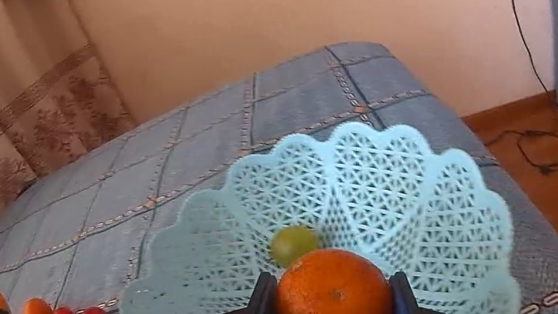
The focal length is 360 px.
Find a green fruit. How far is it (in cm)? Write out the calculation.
Location: (292, 241)
Opposite edges: (270, 256), (312, 230)
Span in the image = sqrt((312 - 270)^2 + (256 - 230)^2) = 49 px
Real span: about 2.8 cm
Depth = focal length * real span / span in the image = 360 * 2.8 / 49 = 20.6 cm
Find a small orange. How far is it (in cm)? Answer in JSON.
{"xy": [38, 312], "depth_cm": 23.3}
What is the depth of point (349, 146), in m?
0.190
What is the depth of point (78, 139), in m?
0.770
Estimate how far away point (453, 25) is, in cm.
108.2
